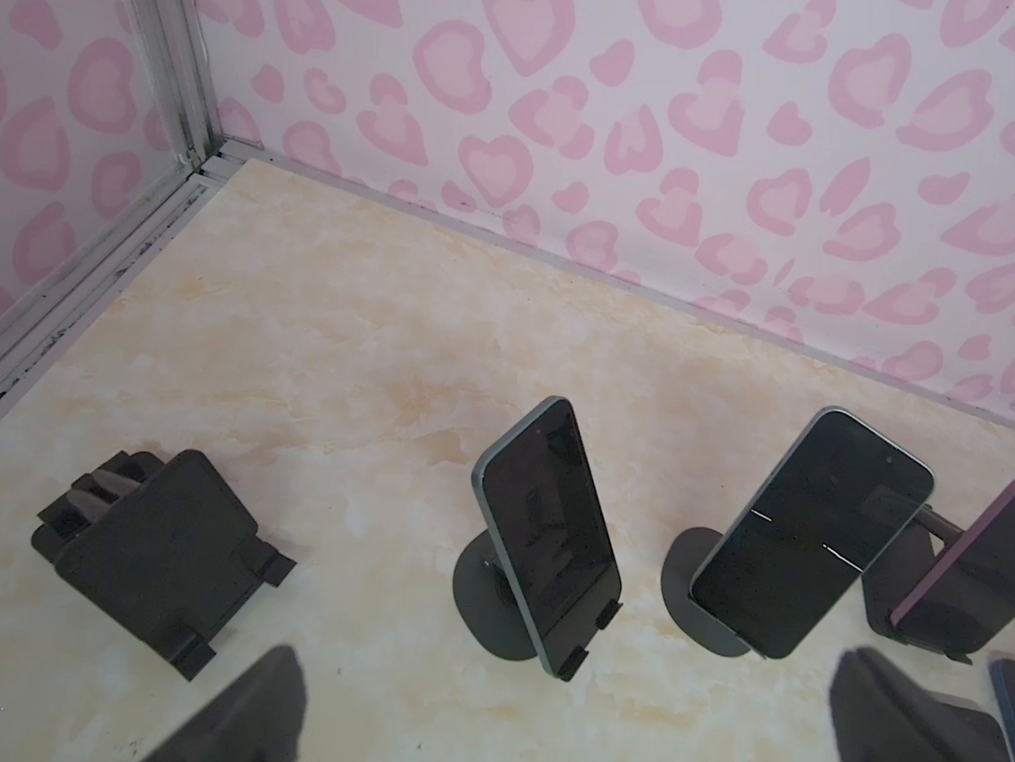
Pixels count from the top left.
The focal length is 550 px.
### Moving the phone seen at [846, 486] which way, left or right, would make it less off-centre in the picture?
left

### If I flick the phone sideways toward whichever left-or-right border of the image is closest, does it go left or right?
right

